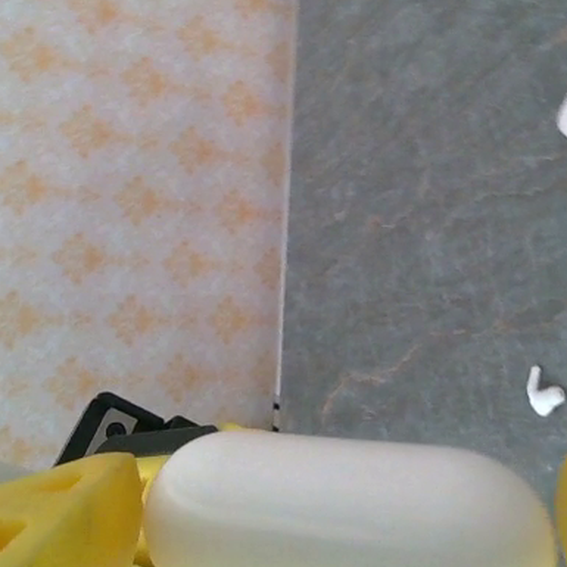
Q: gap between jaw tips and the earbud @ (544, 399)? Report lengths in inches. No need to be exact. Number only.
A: 13
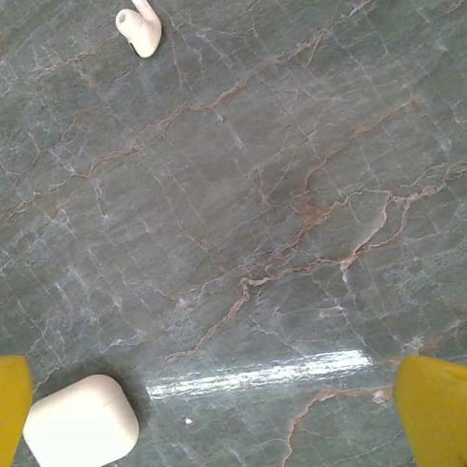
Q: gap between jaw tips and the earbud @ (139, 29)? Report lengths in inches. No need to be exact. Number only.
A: 6
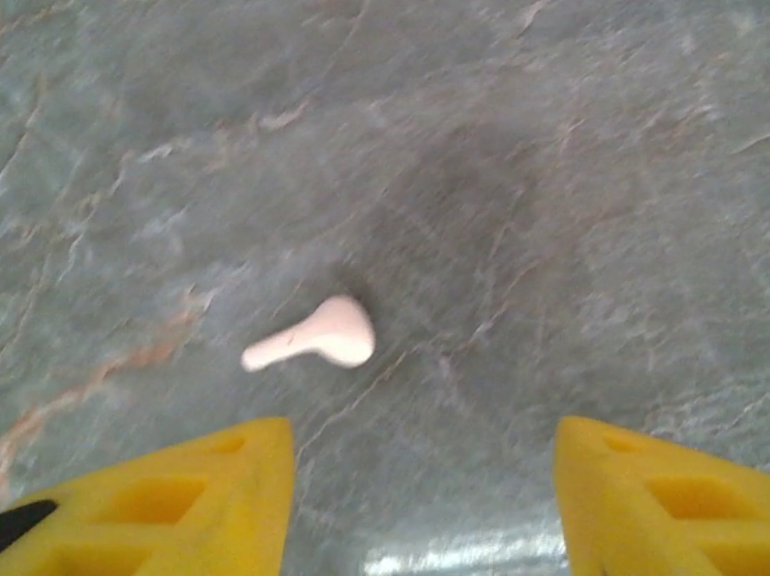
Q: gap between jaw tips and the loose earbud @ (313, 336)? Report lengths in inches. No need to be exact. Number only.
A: 2
